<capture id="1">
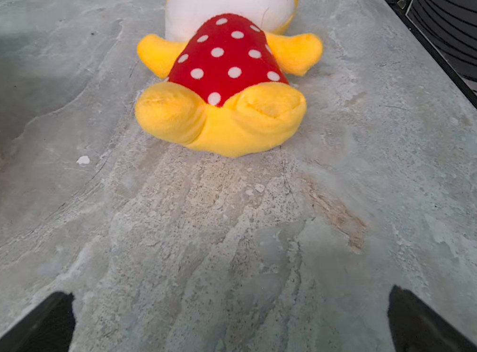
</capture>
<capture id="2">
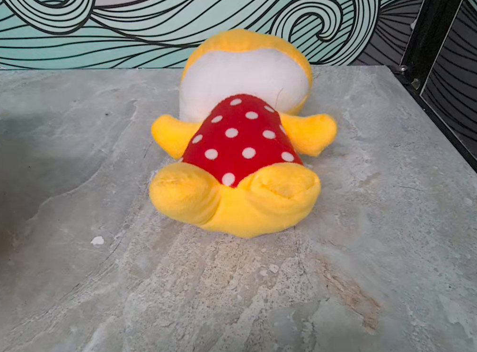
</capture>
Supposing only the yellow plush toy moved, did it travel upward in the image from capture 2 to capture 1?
yes
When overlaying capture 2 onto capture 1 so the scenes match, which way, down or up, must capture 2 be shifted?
up
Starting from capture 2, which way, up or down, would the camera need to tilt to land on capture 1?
down
